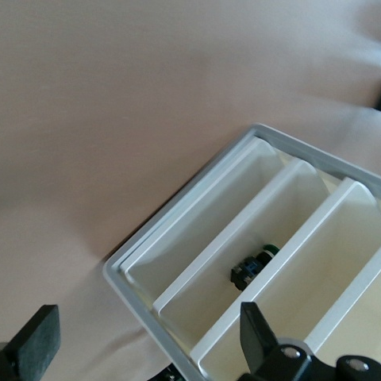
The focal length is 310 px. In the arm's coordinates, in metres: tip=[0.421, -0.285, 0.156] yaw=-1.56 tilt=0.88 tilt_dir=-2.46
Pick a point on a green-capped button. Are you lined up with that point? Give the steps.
Green-capped button: pixel (251, 266)
Going straight down, the gripper lands at: (41, 168)
Offset right in the picture ≈ 0.203 m
Offset up in the picture ≈ -0.214 m
Picture right, in the arm's axes = (cos(yaw), sin(yaw)) = (cos(-1.56), sin(-1.56)) = (0.011, -1.000)
Picture up, in the arm's axes = (-sin(yaw), cos(yaw)) = (1.000, 0.011)
Move = offset right × picture right + offset up × picture up = 0.203 × (0.011, -1.000) + (-0.214) × (1.000, 0.011) = (-0.212, -0.205) m
New position = tip + move = (0.421, -0.285) + (-0.212, -0.205) = (0.209, -0.490) m
Length of the move = √((-0.212)² + (-0.205)²) = 0.295 m
Lined up (within 0.02 m)? 0.295 ≥ 0.02, so no
